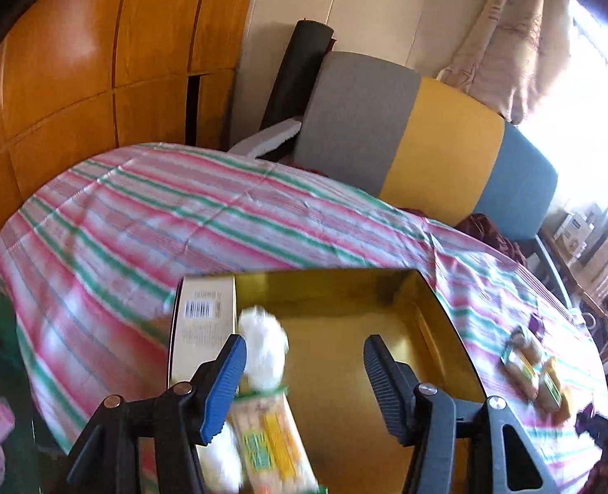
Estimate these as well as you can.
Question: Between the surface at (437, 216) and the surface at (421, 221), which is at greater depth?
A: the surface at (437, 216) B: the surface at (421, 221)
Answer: A

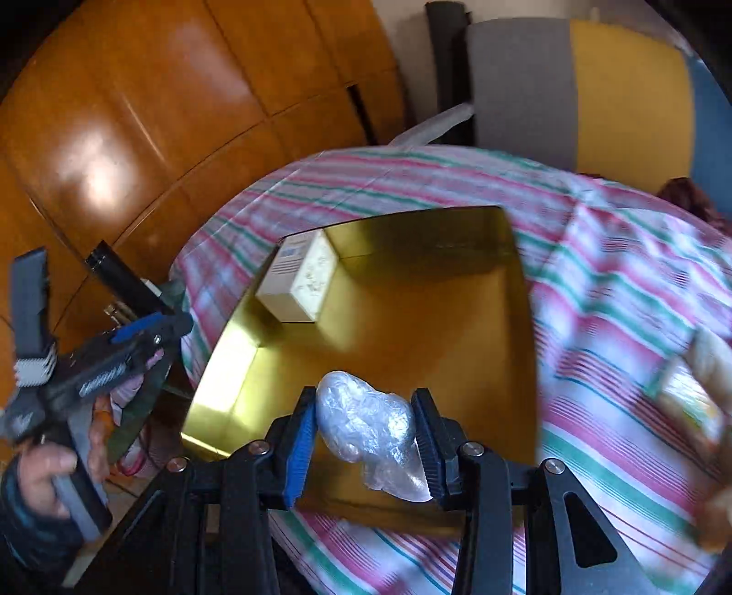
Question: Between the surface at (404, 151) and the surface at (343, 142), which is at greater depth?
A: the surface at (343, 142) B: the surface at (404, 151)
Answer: A

